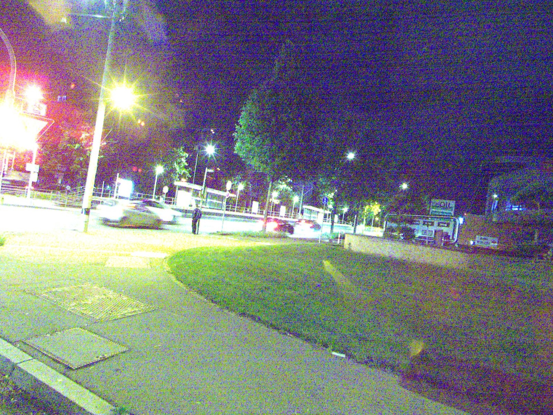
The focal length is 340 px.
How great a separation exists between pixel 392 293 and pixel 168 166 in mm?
54777

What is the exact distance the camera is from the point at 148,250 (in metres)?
9.96

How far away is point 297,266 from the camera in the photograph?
6.94m

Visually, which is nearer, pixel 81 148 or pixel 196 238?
pixel 196 238

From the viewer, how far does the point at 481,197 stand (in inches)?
2325

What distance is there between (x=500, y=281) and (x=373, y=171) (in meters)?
31.2

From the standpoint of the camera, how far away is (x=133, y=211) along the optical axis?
60.6 feet

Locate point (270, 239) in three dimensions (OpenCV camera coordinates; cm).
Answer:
(-43, 194, 2115)

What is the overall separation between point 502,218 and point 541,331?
54127 mm

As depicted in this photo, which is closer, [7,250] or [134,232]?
[7,250]

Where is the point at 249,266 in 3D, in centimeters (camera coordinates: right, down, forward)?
(-59, 121, 716)

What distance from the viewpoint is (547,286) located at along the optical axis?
685 centimetres

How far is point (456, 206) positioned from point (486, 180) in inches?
231

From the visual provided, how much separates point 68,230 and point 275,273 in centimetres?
1061

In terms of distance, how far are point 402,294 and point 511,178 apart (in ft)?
178

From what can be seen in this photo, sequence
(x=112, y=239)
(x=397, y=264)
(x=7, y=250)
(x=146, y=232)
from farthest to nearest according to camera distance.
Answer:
(x=146, y=232) > (x=112, y=239) > (x=7, y=250) > (x=397, y=264)

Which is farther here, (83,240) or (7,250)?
(83,240)

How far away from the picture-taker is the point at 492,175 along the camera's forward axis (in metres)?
57.9

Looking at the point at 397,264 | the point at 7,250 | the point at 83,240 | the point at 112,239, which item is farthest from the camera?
the point at 112,239

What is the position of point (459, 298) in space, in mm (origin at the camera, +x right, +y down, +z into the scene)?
(2898, 1393, 5561)

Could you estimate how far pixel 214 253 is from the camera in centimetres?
940

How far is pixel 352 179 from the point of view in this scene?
42.8 meters

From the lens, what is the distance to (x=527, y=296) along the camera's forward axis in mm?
5944
